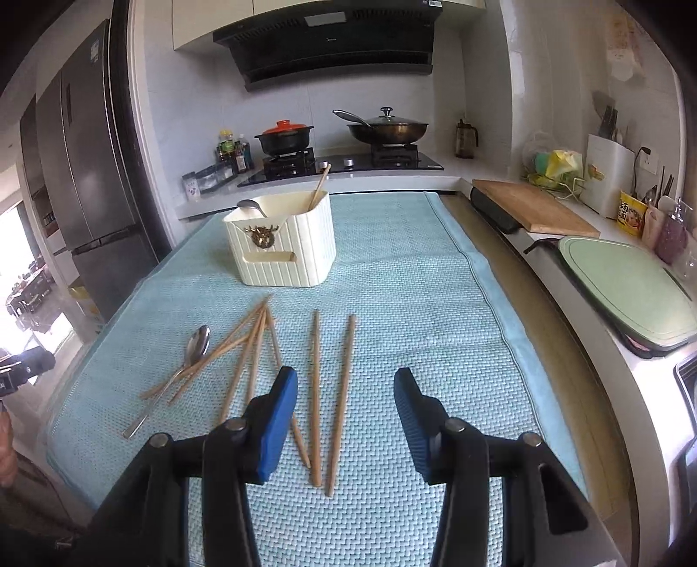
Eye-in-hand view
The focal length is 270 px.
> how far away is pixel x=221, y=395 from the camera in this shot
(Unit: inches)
10.9 in
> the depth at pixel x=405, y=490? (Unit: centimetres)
18.5 cm
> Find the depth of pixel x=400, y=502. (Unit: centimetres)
17.7 cm
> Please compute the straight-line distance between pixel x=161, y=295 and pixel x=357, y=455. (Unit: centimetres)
50.0 cm
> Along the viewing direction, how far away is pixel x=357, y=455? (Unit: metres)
0.219 m
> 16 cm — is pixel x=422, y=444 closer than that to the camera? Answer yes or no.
yes
